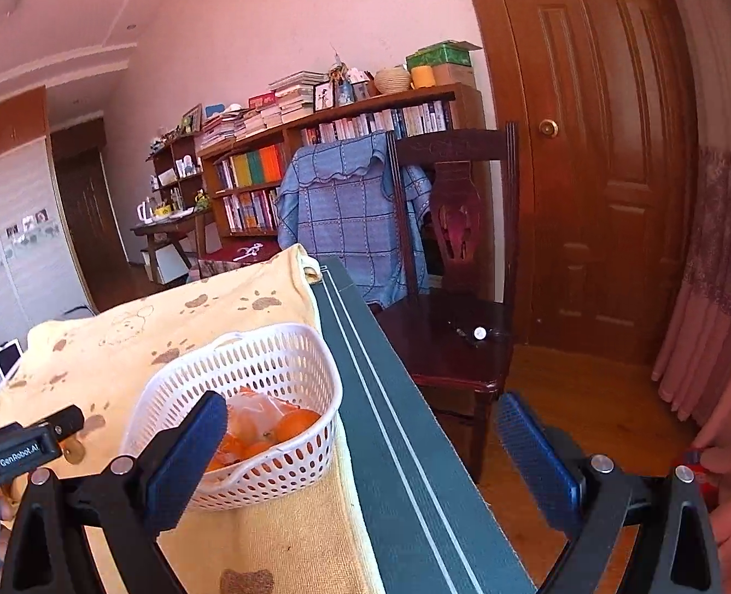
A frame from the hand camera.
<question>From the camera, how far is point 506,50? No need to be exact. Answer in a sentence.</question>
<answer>Point 506,50 has a depth from the camera of 36 inches.</answer>
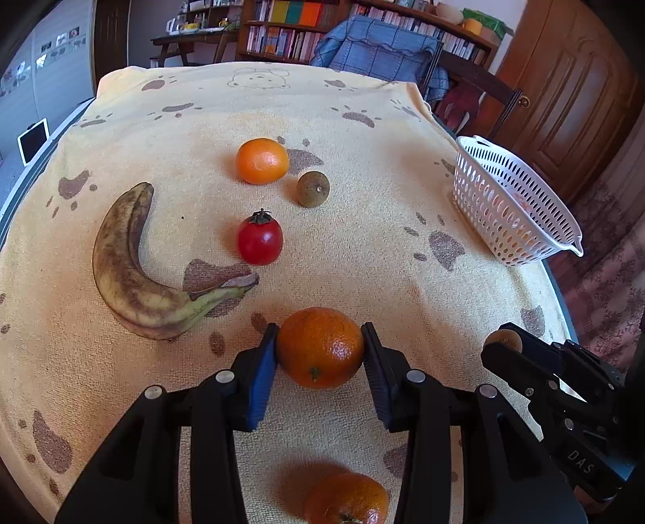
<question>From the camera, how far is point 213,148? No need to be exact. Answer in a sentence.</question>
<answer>Point 213,148 has a depth from the camera of 8 inches.</answer>
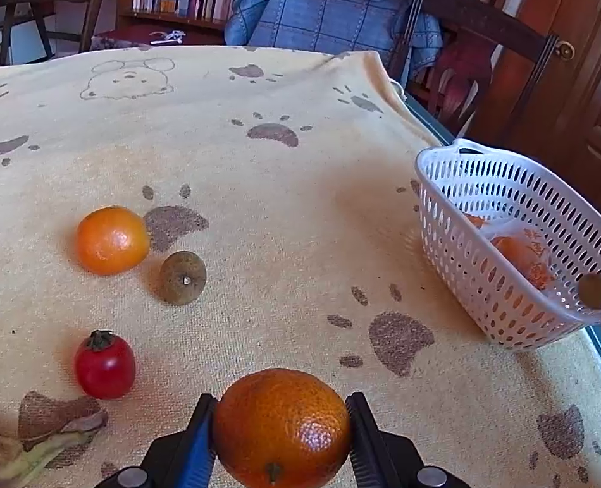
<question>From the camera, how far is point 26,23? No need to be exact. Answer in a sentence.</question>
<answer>Point 26,23 has a depth from the camera of 76 inches.</answer>
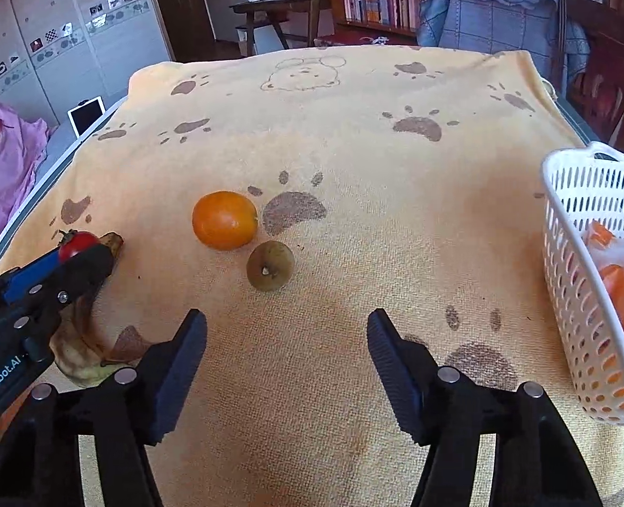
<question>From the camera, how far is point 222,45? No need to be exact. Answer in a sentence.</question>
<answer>Point 222,45 has a depth from the camera of 146 inches.</answer>
